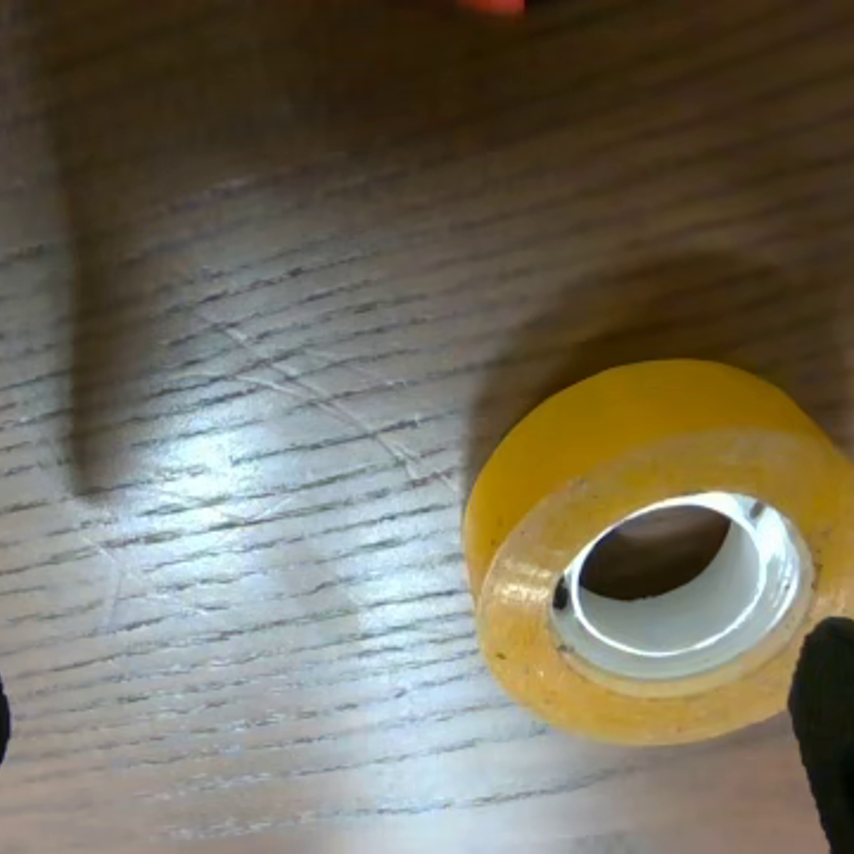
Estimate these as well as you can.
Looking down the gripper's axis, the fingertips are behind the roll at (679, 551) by 3.0 centimetres.
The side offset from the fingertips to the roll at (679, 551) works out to 4.9 centimetres to the right.
